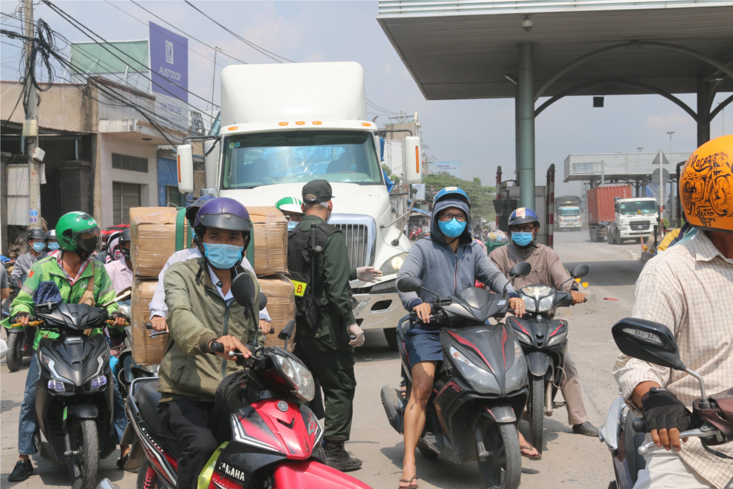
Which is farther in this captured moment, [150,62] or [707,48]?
[150,62]

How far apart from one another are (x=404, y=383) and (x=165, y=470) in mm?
2197

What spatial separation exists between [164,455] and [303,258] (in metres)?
2.06

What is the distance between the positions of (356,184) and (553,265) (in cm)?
404

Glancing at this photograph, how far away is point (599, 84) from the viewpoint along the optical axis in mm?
18188

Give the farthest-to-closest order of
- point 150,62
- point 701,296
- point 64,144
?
point 150,62 → point 64,144 → point 701,296

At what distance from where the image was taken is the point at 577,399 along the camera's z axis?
5.46m

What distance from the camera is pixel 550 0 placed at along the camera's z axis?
1174 centimetres

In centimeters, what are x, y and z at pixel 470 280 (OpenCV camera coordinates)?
(73, 25, 471)

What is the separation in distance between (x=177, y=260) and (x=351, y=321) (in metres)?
1.65

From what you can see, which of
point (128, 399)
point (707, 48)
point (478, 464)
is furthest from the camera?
point (707, 48)

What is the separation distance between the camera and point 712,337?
205cm

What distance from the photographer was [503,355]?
4.06 m

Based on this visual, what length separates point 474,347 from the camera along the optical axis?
13.4 ft

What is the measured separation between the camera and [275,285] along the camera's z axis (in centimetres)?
470

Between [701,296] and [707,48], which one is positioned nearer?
[701,296]

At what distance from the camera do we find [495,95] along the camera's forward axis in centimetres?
2014

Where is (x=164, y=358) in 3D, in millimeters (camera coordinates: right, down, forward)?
(-969, 546, 3209)

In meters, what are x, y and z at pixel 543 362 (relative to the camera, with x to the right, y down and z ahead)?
(1.31, 0.87, 4.96)

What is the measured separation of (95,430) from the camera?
438cm

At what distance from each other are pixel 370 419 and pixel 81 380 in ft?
9.35

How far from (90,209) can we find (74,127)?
8.85 ft

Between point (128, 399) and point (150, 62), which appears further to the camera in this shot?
point (150, 62)
